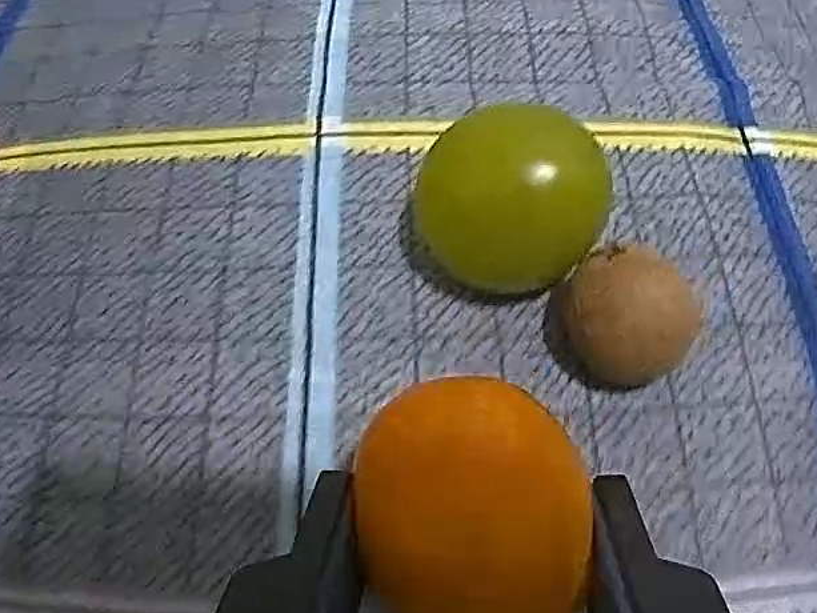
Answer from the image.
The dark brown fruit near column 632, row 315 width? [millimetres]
I'd put it at 24 mm.
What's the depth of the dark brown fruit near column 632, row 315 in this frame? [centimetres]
Around 13.9 cm.
